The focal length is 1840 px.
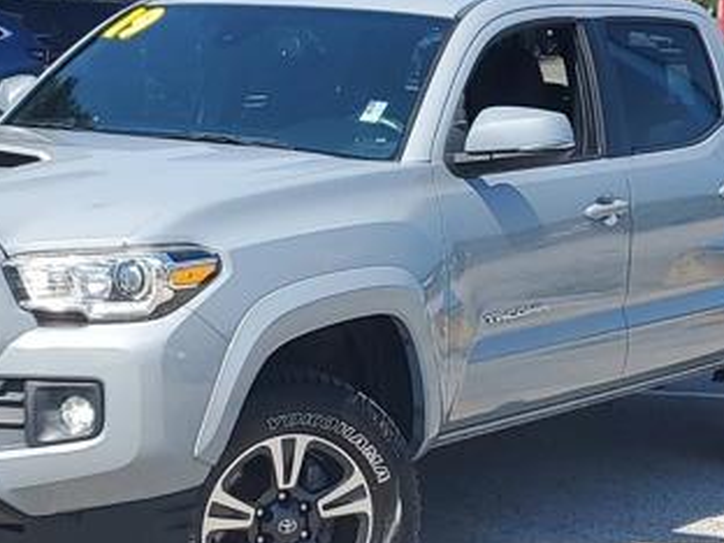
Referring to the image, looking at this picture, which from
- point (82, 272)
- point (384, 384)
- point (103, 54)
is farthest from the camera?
point (103, 54)

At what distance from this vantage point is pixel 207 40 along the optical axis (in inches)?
238

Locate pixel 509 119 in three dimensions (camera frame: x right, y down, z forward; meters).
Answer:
(0.43, -0.44, 5.38)

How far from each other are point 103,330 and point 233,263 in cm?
41

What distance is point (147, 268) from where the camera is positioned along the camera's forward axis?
4449 millimetres

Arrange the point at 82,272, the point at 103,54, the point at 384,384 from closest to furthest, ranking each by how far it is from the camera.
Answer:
the point at 82,272 → the point at 384,384 → the point at 103,54

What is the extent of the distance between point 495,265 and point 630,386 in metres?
1.07

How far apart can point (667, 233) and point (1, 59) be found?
1564 centimetres

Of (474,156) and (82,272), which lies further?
(474,156)

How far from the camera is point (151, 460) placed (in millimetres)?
4411

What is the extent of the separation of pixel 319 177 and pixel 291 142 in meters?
0.46

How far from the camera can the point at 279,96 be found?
18.8 feet

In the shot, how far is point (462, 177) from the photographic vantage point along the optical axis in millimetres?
5452

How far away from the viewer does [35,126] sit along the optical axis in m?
5.99

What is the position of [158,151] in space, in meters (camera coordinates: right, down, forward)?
(-0.58, -0.34, 5.25)

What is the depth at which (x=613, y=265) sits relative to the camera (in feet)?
19.9

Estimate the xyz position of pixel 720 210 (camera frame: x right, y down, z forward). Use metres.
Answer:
(1.28, -0.22, 6.63)

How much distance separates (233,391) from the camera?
15.0 ft

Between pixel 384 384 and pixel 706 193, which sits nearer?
pixel 384 384

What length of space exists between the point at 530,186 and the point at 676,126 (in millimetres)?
1123

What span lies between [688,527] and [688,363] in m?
0.59

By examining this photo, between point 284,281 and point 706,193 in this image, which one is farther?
point 706,193

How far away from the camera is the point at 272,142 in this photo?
217 inches
